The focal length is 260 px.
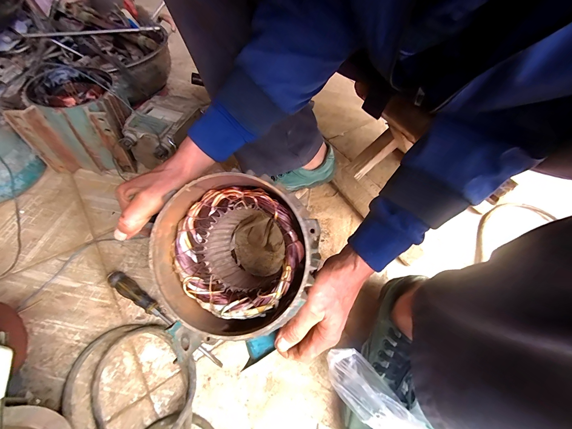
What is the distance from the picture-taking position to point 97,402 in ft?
1.19

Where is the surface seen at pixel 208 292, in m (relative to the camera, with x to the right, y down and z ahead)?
(-0.086, 0.087, 0.287)

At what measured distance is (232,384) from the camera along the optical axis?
39.1cm

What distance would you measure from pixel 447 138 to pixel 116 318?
1.749 feet

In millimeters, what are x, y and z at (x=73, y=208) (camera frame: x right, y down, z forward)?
(-441, -13, 538)

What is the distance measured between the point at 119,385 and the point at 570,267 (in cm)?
52.1

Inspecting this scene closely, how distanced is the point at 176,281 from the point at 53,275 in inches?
13.27

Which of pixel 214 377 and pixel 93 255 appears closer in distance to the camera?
pixel 214 377

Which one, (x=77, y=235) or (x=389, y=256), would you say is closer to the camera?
(x=389, y=256)

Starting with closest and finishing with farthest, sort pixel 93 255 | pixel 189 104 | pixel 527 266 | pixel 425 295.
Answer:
pixel 527 266 → pixel 425 295 → pixel 93 255 → pixel 189 104

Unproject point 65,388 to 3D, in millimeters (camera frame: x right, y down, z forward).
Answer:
(-313, 246, 367)

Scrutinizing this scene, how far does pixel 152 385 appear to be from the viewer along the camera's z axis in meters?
0.38

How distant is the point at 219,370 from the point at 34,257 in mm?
400

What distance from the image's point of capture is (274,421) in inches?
14.53

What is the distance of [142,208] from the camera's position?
27.6cm

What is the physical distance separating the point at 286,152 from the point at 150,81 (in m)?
0.47

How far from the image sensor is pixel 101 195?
0.55 meters

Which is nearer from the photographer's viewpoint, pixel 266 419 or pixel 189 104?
pixel 266 419

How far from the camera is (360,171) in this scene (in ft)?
1.96

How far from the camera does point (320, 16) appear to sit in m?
0.26

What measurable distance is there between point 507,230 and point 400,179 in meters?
0.67

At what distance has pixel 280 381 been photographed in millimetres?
399

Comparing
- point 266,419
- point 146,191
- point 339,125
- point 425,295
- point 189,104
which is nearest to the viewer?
point 146,191
